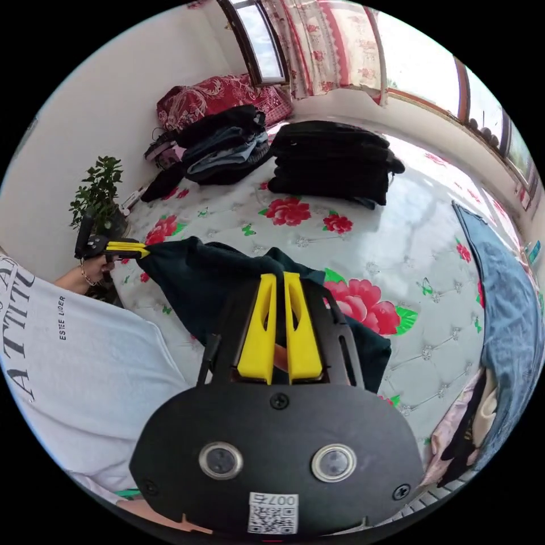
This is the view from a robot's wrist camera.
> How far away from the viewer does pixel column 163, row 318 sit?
Approx. 443 millimeters.
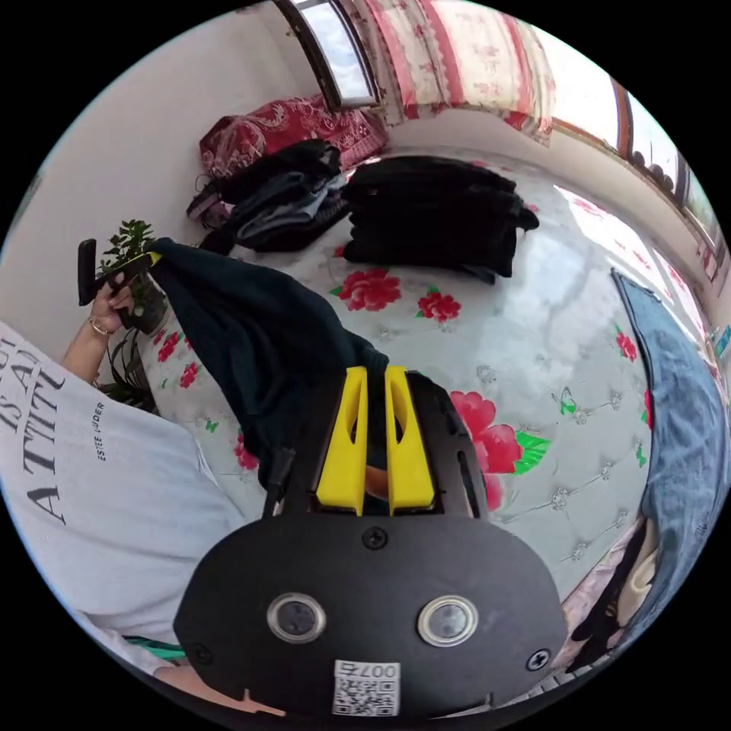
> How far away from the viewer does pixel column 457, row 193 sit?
Approx. 326 millimeters.
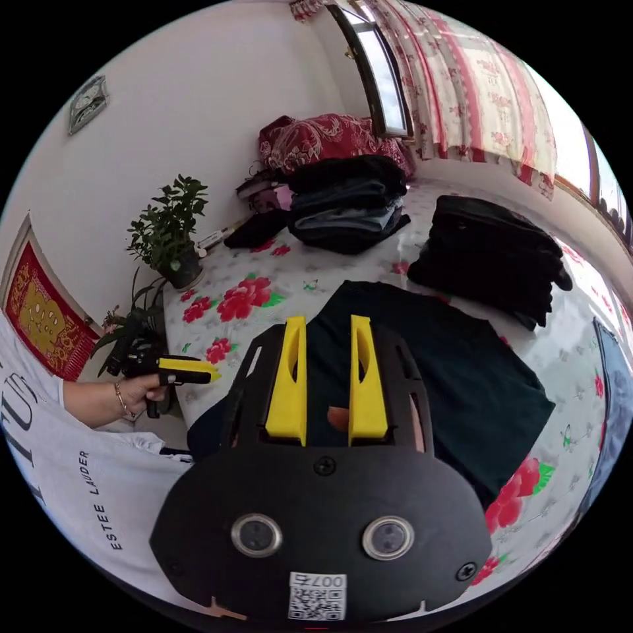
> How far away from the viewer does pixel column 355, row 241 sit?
Approx. 637 millimeters.
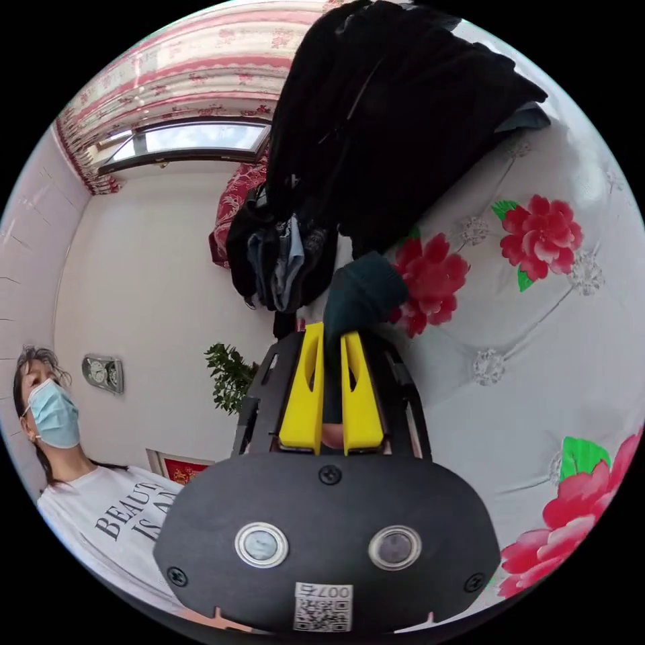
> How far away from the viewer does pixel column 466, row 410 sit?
Approx. 158 millimeters.
